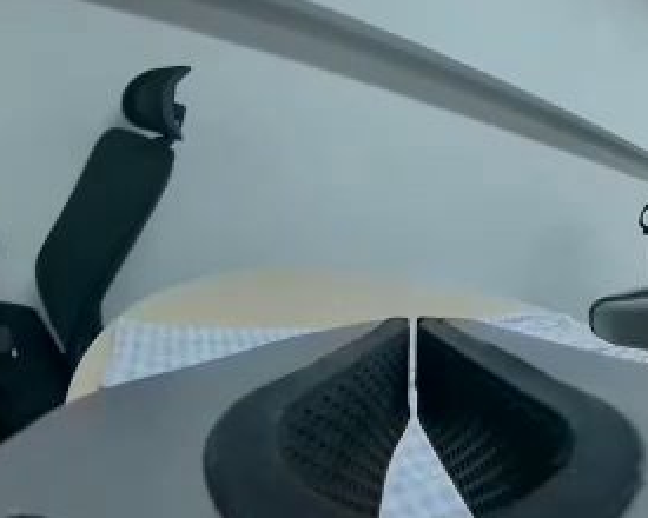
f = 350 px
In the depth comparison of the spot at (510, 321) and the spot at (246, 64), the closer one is the spot at (510, 321).
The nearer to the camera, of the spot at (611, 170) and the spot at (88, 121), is the spot at (88, 121).
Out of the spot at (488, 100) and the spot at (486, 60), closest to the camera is the spot at (486, 60).
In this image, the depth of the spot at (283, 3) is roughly 37 inches.
